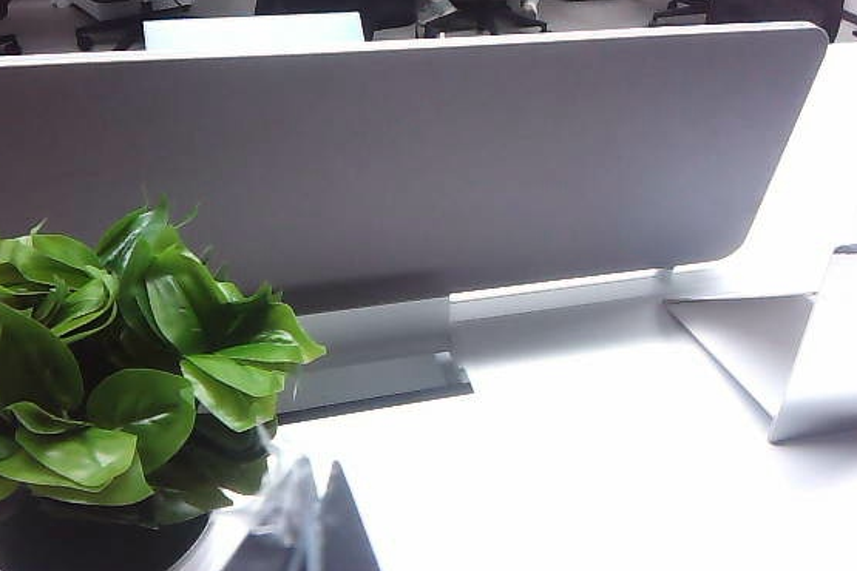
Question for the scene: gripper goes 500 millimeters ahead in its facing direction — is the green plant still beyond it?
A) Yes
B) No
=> B)
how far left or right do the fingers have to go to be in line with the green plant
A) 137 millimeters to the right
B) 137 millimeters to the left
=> B)
